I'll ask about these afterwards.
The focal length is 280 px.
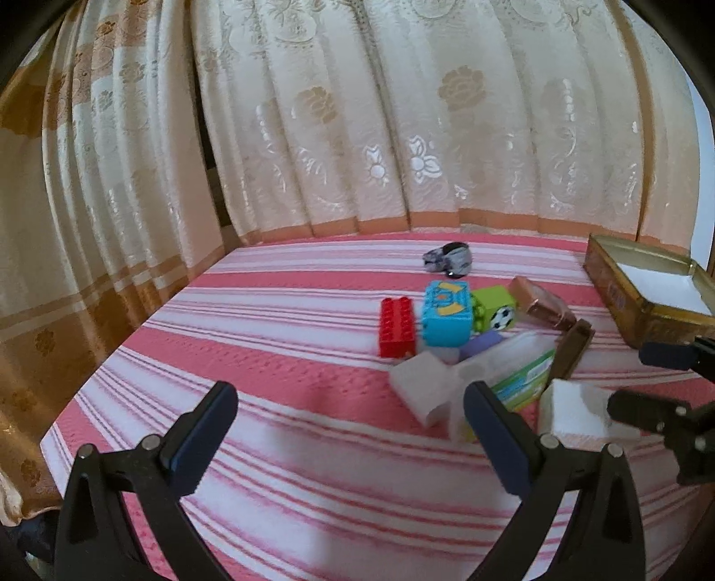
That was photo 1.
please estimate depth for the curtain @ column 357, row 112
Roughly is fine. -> Approximately 36 centimeters
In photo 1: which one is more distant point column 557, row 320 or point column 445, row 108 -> Point column 445, row 108
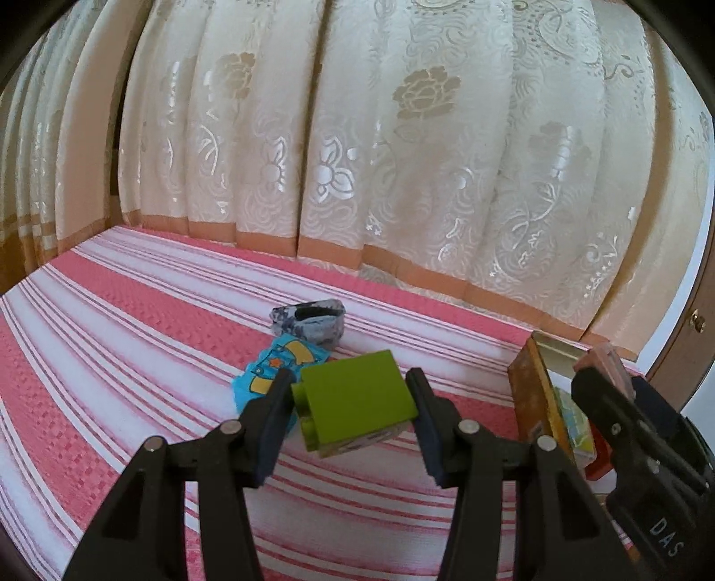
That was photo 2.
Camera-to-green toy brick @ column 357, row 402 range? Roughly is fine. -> Approximately 9 centimeters
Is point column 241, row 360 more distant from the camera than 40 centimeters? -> No
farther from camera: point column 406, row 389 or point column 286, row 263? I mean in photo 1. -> Point column 286, row 263
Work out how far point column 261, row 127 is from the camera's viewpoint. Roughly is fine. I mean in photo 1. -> Approximately 42 centimeters
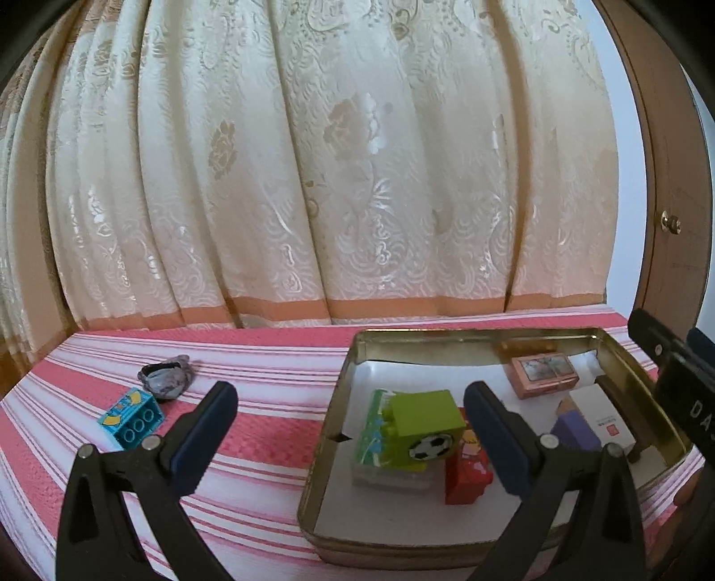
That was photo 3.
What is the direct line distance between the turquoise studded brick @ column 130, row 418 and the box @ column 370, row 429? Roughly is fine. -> Approximately 22 centimeters
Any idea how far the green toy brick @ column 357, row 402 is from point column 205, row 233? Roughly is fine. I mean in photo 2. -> Approximately 39 centimeters
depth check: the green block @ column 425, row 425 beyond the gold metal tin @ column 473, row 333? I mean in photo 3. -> No
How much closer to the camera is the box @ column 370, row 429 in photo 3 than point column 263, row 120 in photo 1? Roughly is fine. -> 24 centimeters
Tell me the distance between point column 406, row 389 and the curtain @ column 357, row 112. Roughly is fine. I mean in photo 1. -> Approximately 41 centimeters
